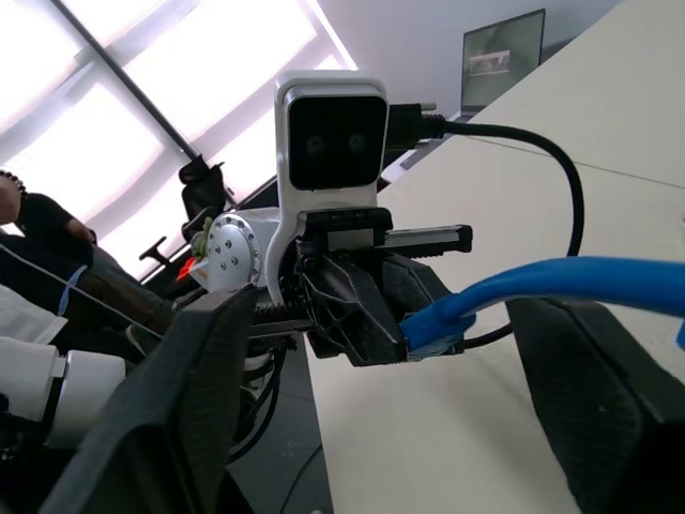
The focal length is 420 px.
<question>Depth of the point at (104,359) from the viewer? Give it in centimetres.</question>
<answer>Around 32.8 cm.</answer>
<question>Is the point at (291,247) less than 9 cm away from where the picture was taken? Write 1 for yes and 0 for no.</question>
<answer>0</answer>
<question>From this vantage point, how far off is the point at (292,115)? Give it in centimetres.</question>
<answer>It's about 16.0 cm away.</answer>
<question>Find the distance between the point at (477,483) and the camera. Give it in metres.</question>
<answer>Around 0.271 m.</answer>
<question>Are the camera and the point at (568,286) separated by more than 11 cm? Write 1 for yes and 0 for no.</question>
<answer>0</answer>
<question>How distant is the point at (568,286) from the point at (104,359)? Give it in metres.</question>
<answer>roughly 0.350 m</answer>
